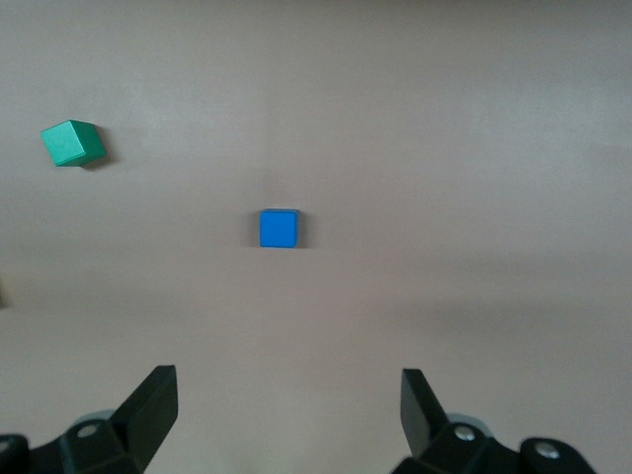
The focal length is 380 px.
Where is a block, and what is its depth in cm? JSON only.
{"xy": [73, 143], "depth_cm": 50.9}
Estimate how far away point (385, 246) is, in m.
0.577
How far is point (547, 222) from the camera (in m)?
0.563
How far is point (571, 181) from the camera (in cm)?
55.1
